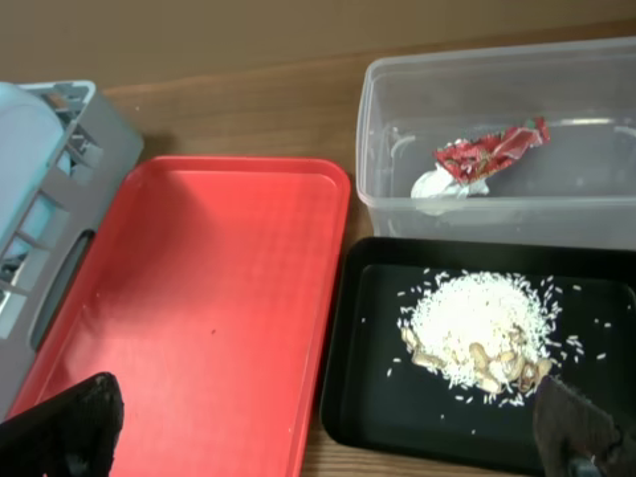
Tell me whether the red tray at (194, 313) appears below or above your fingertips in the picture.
above
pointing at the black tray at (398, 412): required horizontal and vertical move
right by 59 mm and down by 216 mm
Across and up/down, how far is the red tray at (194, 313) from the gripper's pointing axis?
left by 141 mm and down by 187 mm
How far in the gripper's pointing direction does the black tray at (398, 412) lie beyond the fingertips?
199 mm
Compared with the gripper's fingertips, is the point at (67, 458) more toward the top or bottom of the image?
bottom
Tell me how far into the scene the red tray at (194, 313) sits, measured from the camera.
449 mm
